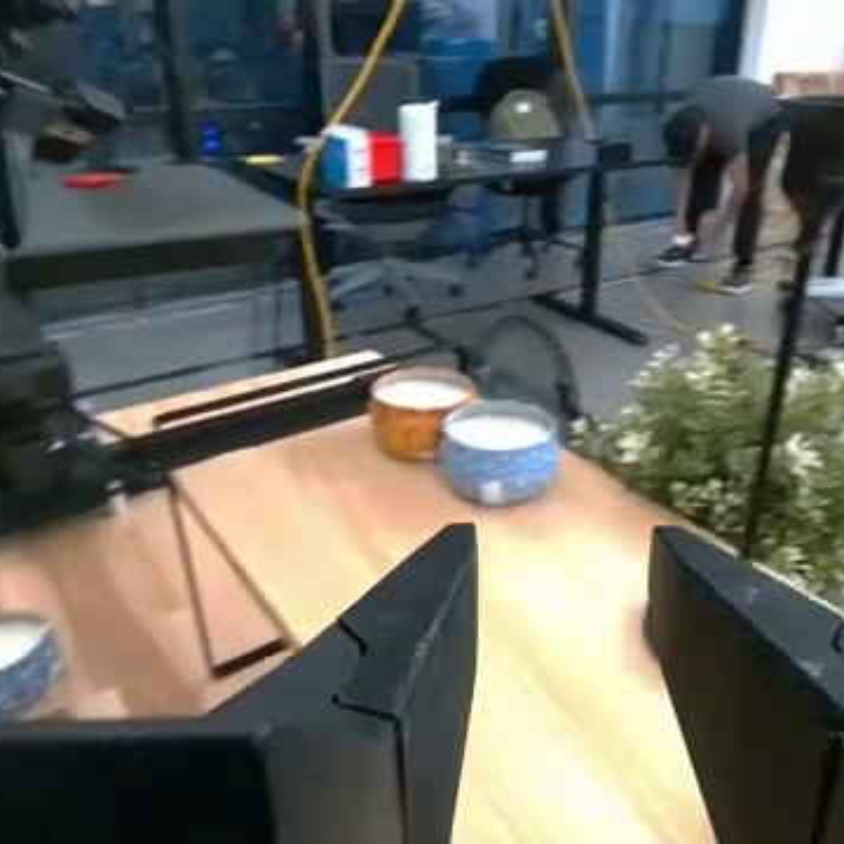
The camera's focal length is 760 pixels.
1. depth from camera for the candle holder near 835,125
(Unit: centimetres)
21.2 centimetres
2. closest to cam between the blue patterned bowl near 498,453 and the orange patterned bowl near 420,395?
The blue patterned bowl
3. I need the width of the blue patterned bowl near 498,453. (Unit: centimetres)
6.0 centimetres
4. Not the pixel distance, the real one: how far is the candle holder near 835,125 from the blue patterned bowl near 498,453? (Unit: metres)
0.215 metres
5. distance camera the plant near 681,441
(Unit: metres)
0.397 metres
